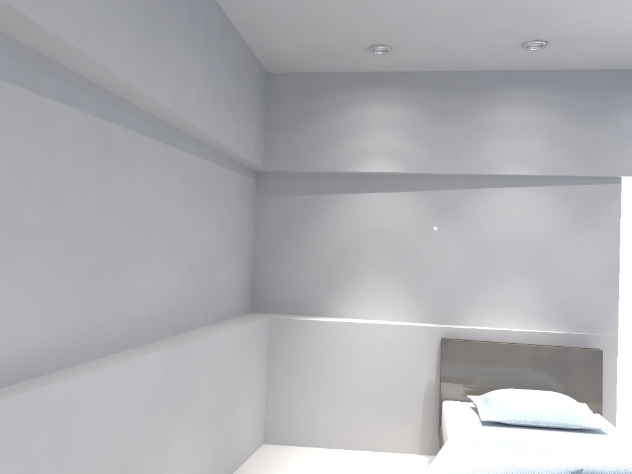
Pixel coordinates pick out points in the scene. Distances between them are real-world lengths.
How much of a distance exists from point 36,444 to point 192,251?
152cm

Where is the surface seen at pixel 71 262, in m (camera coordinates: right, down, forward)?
(-0.91, 0.10, 2.05)

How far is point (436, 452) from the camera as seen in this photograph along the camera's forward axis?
383cm

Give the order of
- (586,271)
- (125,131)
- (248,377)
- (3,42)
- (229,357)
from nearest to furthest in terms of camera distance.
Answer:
(3,42) → (125,131) → (229,357) → (248,377) → (586,271)

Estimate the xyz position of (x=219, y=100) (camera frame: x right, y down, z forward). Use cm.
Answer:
(-56, -79, 315)

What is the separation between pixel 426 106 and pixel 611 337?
2069mm

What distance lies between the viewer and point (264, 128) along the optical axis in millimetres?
4166

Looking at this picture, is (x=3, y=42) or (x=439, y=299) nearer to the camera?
(x=3, y=42)

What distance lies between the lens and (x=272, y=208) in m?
4.27

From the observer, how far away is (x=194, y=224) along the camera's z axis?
3.14 metres

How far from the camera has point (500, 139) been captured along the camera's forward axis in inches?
154

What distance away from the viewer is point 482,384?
12.1ft

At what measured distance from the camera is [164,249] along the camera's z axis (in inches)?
110

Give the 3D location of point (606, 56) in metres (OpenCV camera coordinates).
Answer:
(1.91, -1.19, 3.60)

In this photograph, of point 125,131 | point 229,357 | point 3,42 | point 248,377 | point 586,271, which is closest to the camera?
point 3,42

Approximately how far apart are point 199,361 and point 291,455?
127 centimetres

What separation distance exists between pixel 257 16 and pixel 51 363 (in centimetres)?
224

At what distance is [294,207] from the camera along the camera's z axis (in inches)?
167

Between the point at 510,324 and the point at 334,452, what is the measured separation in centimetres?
153

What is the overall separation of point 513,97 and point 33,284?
3353 millimetres

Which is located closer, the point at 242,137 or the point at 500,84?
the point at 242,137

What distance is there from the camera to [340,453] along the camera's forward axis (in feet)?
12.5

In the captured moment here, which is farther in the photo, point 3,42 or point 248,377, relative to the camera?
point 248,377
